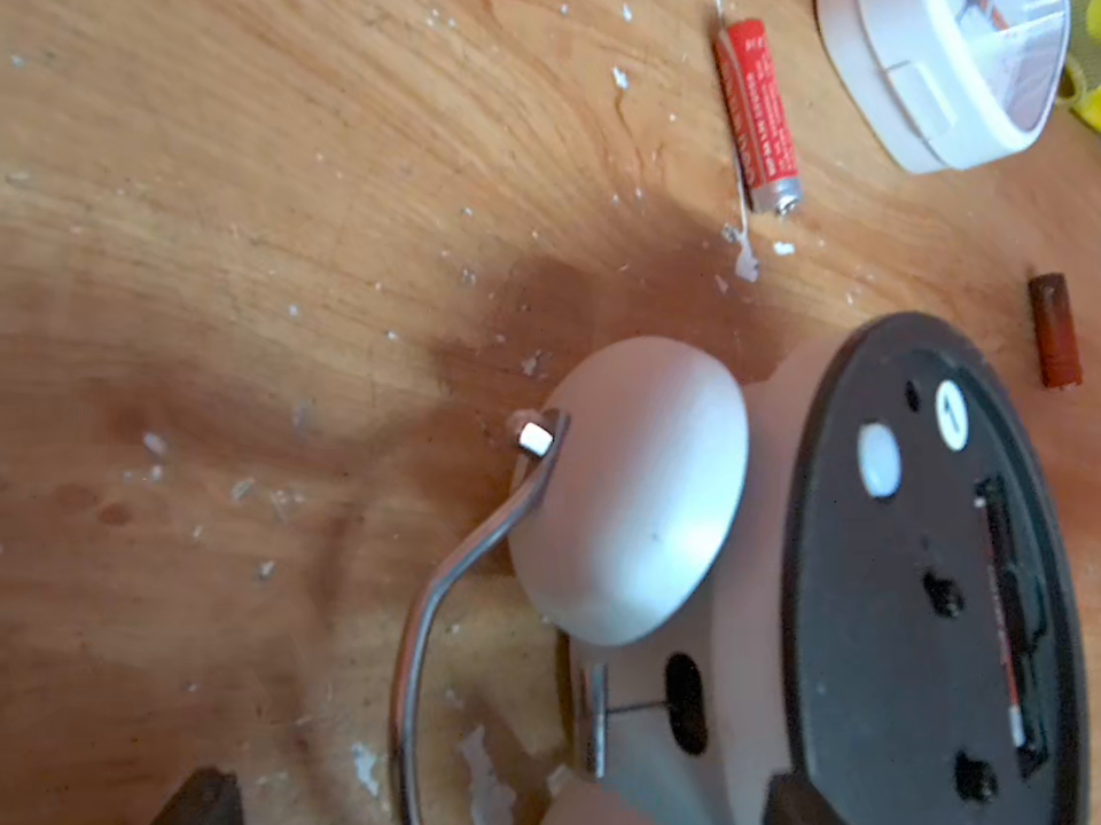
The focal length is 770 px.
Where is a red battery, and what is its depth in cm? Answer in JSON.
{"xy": [742, 42], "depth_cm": 20.9}
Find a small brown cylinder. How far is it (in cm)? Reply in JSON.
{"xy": [1048, 291], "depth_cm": 34.7}
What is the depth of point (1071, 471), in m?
0.353
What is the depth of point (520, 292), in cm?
15.7
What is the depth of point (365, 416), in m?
0.131
